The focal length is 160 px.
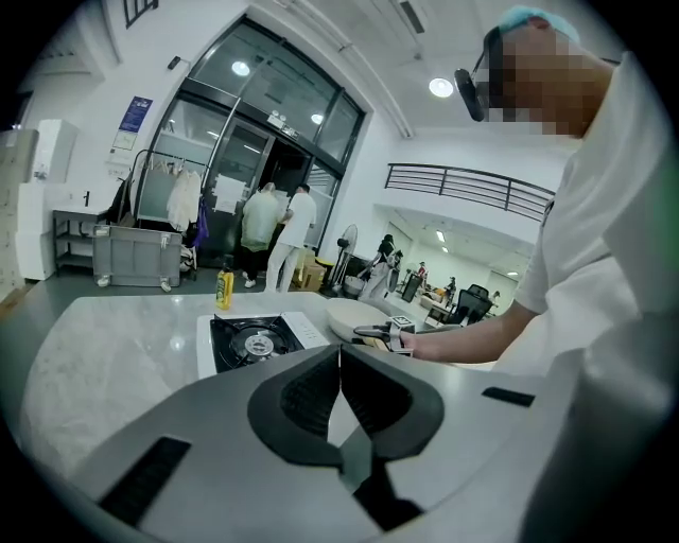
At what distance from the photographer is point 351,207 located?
11.667 feet

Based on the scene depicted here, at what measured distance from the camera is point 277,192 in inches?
103.50

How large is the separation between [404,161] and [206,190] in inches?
180.87

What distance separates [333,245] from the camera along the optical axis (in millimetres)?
3504

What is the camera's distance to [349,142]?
3.299 m

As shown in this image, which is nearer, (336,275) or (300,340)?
(300,340)

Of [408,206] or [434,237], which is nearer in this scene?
[408,206]

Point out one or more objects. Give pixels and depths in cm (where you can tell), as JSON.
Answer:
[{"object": "stove", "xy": [255, 342], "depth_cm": 33.4}, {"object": "glass doors", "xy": [230, 170]}]

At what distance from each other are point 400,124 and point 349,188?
2567mm

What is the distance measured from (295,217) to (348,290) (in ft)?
5.859

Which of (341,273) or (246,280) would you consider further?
(341,273)

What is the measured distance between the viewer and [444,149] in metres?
3.028

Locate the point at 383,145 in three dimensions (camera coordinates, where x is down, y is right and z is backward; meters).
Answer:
(-3.303, 1.231, -3.584)

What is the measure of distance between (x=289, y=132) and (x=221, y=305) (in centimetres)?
309.4

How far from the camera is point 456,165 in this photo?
284.7 cm

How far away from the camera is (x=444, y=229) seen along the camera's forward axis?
383.1 centimetres

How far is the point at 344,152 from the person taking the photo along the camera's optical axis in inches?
131.60

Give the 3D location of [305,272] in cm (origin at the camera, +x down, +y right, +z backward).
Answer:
(5.6, -58.7, -285.4)
